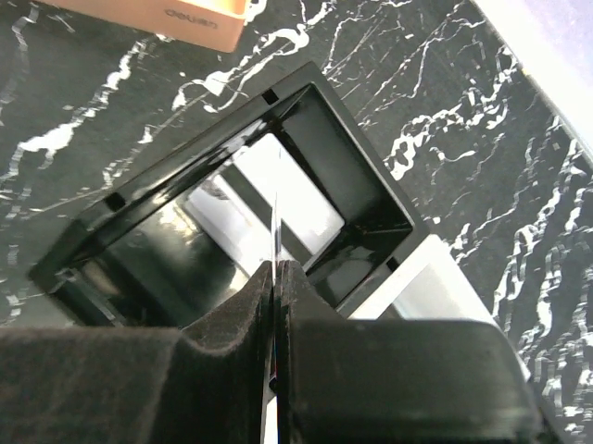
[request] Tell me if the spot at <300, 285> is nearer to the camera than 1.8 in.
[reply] No
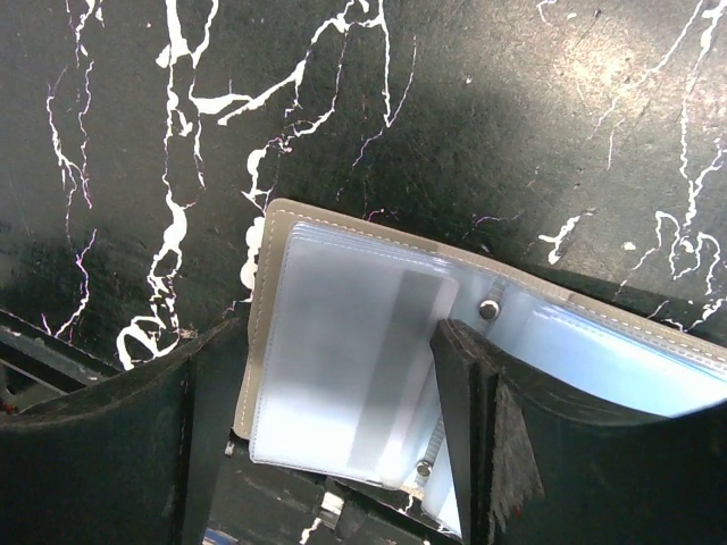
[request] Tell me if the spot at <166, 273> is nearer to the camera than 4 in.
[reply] No
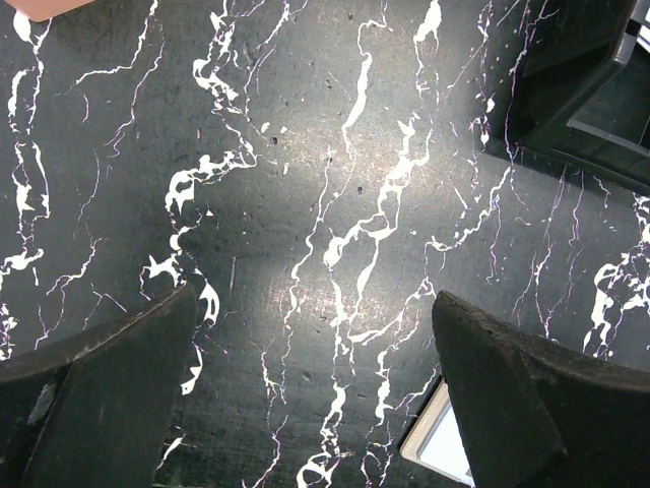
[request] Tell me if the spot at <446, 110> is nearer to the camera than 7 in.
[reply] No
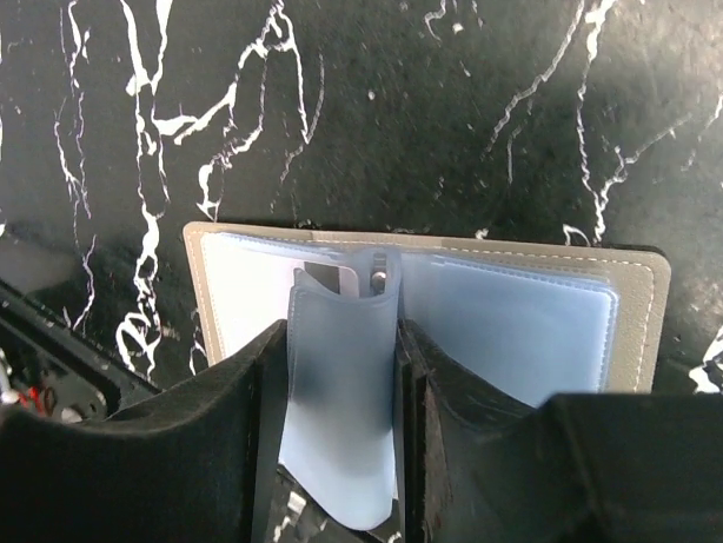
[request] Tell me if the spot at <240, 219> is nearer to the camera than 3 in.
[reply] No
